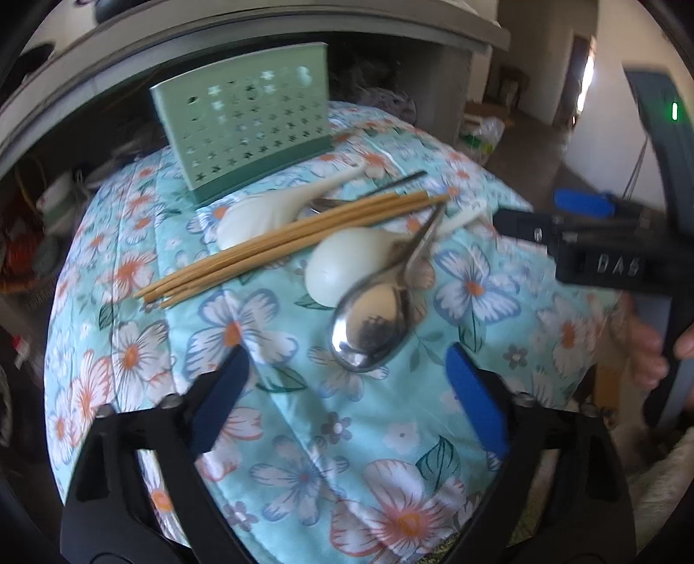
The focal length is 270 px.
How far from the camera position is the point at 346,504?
0.09 metres

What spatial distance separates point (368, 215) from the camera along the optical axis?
0.692 ft

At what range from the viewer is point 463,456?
10.2cm

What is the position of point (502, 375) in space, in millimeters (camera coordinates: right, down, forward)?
(91, 59, 131)

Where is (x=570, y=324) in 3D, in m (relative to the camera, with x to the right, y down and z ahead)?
(0.175, 0.038, 0.153)

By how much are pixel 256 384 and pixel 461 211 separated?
215 mm

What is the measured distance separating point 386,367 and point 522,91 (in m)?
5.03

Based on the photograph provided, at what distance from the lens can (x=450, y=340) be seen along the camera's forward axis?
0.15m

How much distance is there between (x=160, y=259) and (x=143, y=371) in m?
0.11

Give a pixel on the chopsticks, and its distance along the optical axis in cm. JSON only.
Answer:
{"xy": [286, 243], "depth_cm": 19.1}

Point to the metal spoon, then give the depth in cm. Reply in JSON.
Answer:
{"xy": [369, 330], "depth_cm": 14.6}

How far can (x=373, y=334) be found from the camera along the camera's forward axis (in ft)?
0.47

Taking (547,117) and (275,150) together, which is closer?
(275,150)

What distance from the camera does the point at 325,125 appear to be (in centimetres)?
28.5

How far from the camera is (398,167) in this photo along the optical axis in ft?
0.95

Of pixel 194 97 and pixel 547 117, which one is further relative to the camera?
pixel 547 117

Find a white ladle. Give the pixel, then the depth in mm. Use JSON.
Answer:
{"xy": [343, 265], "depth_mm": 169}

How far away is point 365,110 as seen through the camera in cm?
42.6

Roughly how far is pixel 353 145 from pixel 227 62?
7.25 inches

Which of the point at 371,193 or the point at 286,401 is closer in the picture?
the point at 286,401
